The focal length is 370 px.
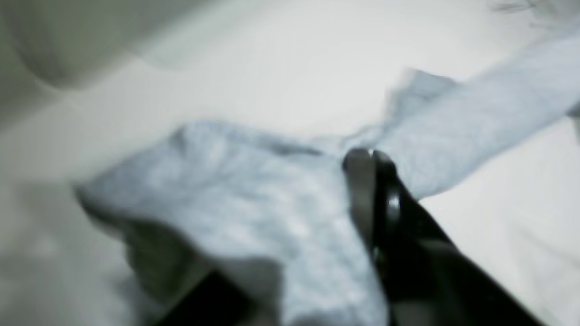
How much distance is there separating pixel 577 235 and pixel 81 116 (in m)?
0.746

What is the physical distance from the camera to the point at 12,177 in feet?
1.403

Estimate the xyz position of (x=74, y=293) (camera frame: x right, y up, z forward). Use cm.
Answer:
(-20.8, -12.9, 38.7)

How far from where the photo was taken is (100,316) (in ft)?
1.256

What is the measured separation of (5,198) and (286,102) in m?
0.327

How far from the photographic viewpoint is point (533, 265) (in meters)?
0.515

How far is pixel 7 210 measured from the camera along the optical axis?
0.410 m

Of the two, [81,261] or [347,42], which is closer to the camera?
[81,261]

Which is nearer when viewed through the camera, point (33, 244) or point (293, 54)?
point (33, 244)

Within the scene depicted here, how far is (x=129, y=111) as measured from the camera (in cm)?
48.4

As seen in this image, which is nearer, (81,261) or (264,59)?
(81,261)

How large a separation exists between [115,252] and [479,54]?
65.2cm

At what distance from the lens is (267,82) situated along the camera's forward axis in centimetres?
53.8

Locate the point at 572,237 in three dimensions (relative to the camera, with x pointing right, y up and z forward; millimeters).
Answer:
(474, -123, 550)

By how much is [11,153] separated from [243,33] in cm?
31.3

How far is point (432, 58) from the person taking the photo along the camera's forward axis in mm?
624

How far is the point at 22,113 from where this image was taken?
0.457m

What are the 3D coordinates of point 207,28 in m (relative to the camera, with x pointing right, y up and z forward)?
(-0.109, 0.183, 0.552)

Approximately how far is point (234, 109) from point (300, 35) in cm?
16.7

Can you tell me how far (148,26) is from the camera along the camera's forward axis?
534mm

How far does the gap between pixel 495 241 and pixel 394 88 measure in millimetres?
287
